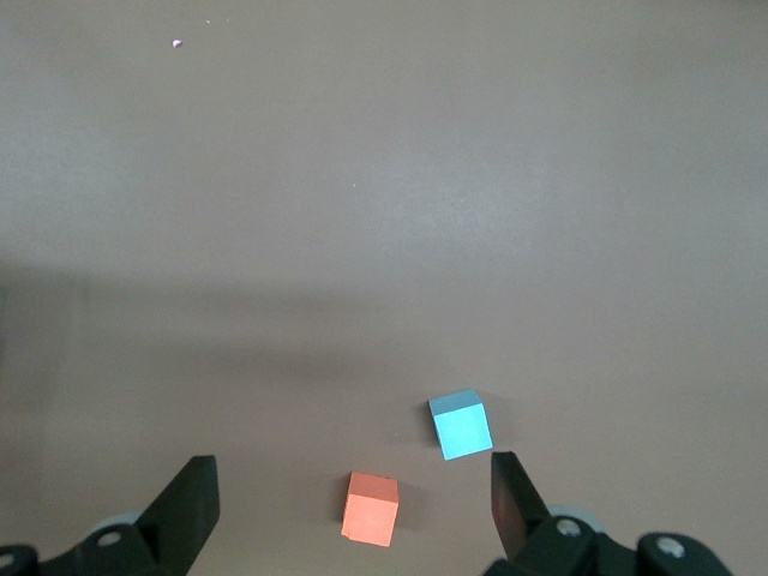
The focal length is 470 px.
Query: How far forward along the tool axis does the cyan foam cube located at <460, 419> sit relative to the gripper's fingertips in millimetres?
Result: 378 mm
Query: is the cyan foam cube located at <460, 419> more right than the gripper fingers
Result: yes
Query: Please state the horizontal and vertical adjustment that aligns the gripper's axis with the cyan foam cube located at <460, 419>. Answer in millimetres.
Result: right: 102 mm and down: 140 mm
